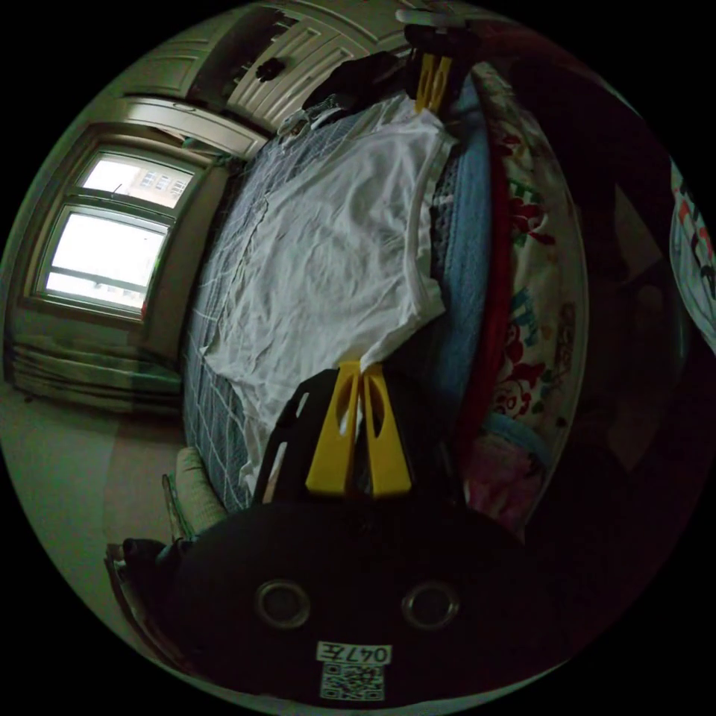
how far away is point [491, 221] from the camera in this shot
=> Roughly 138 mm.
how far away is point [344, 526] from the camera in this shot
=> Roughly 46 mm.
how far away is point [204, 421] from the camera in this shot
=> Roughly 680 mm.
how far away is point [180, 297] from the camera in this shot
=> Roughly 1337 mm.
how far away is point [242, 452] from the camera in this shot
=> Roughly 406 mm.
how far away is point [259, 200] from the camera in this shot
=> Roughly 692 mm.
